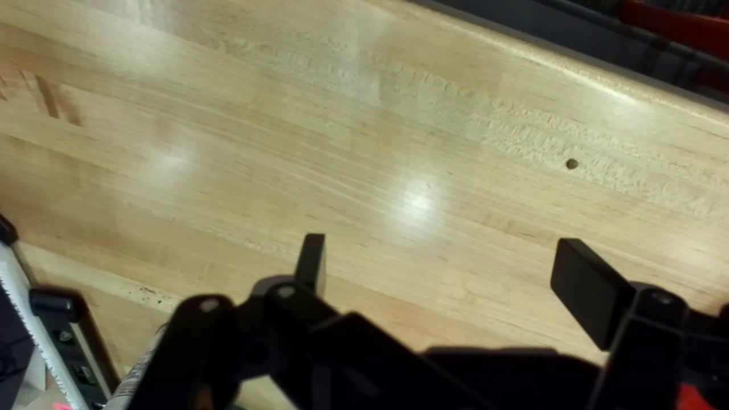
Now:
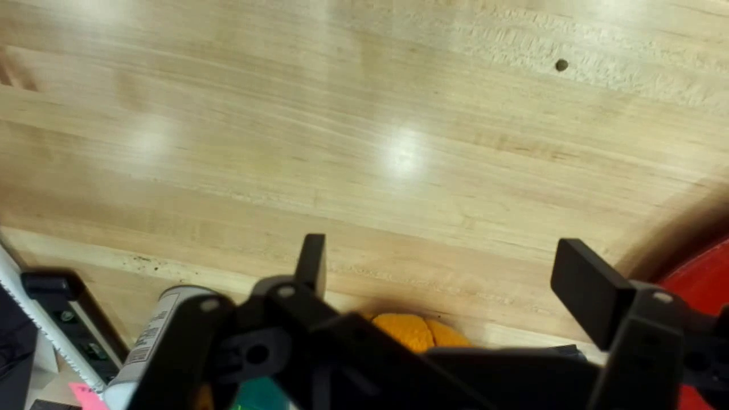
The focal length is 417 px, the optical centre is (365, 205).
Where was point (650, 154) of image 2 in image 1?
[655, 256]
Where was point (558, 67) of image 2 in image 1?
[568, 165]
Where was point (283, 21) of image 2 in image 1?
[315, 94]
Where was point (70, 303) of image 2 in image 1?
[71, 324]
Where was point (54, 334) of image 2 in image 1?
[49, 352]
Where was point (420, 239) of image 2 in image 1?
[421, 307]
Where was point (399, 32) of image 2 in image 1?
[421, 116]
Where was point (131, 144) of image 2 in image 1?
[157, 183]
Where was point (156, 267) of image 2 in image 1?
[159, 300]
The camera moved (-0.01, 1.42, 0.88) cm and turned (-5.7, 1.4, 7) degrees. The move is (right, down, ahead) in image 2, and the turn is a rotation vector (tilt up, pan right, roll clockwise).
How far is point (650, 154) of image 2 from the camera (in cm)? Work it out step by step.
Match in image 1: (655, 256)
Lens distortion: small
Corrected for the turn = (655, 256) rotated by (5.7, -1.4, -7) degrees = (641, 180)
Disparity in y = 180 − 154 = 26 px
Pixels from centre = 180 − 205 = -25 px
Depth = (focal length × move down − pixels from centre × move ahead) / disparity = (417 × 1.42 − (-25) × 0.88) / 26 = (592.14 − (-22)) / 26 = 614.14 / 26 = 23.6 cm
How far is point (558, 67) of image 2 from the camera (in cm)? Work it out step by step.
Match in image 1: (568, 165)
Lens distortion: small
Corrected for the turn = (568, 165) rotated by (5.7, -1.4, -7) degrees = (550, 99)
Disparity in y = 99 − 67 = 32 px
Pixels from centre = 99 − 205 = -106 px
Depth = (focal length × move down − pixels from centre × move ahead) / disparity = (417 × 1.42 − (-106) × 0.88) / 32 = (592.14 − (-93.28)) / 32 = 685.42 / 32 = 21.4 cm
